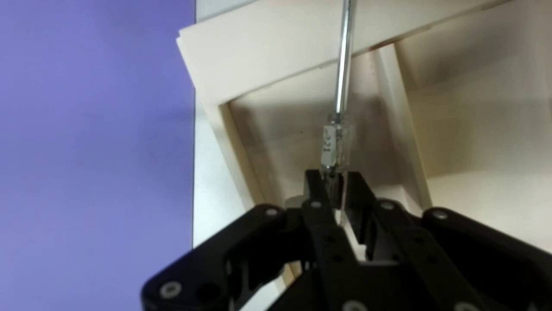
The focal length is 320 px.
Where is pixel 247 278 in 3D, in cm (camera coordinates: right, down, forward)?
(-1.1, 4.2, 11.0)

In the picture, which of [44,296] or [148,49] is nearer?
[148,49]

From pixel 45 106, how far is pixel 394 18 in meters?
0.187

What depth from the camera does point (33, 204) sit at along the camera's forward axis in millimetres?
185

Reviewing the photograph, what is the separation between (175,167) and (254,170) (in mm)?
46

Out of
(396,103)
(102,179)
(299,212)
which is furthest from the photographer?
(102,179)

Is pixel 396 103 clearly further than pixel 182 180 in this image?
No

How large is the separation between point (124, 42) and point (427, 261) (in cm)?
17.0

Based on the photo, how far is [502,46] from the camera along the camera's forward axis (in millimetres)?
167

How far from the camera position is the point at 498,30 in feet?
0.542

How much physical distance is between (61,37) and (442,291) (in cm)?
20.0

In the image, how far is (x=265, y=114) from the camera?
0.563ft

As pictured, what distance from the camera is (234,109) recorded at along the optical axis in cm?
17.1

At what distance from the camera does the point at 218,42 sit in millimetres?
144

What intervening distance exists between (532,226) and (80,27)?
282 millimetres

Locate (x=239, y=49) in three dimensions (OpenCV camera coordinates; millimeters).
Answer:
(-18, -49, 145)

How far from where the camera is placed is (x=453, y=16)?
14.9 cm

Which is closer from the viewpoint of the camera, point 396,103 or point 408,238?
point 408,238

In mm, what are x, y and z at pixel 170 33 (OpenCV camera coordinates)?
(-56, -65, 166)

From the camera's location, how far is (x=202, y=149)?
7.11 inches

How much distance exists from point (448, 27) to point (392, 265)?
0.430ft

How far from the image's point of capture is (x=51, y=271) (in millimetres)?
196

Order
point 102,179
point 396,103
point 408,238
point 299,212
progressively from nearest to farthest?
point 408,238 < point 299,212 < point 396,103 < point 102,179
